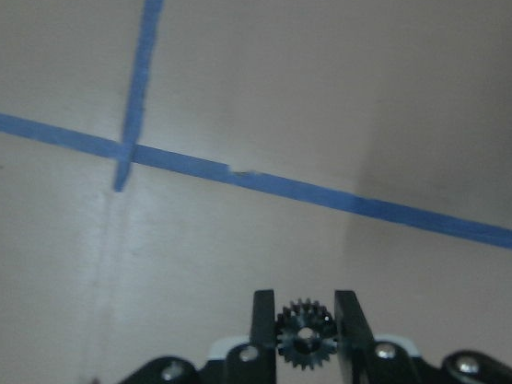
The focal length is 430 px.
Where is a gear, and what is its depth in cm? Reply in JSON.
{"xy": [306, 328], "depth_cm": 13.6}
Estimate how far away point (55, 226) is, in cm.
23.8
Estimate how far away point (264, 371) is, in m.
0.105
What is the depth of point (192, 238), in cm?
23.2
